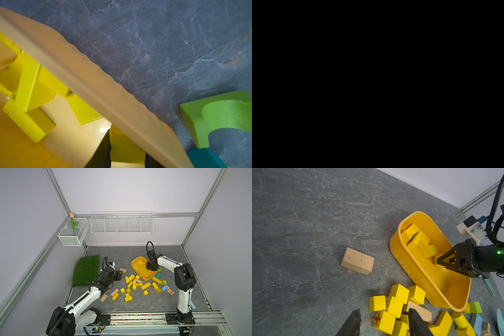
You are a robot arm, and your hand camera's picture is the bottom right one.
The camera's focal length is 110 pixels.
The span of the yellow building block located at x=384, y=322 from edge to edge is 3.7 centimeters.
